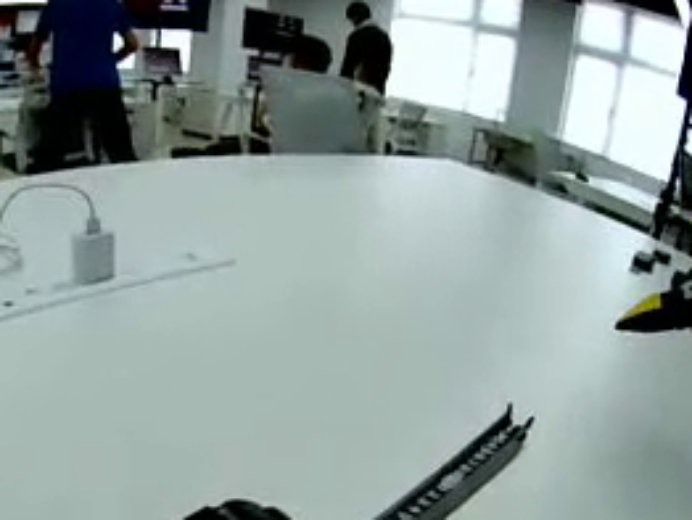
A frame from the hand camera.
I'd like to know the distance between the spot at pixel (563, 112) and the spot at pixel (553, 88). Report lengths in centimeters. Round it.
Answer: Approximately 26 cm.
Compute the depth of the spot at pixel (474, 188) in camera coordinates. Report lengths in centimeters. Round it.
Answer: Approximately 157 cm.
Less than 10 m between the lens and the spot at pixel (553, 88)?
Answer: Yep.
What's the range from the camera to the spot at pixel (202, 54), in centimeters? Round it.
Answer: Approximately 660 cm.
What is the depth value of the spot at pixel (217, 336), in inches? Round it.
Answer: Approximately 19 in.
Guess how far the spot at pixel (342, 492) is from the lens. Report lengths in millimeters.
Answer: Approximately 318 mm.
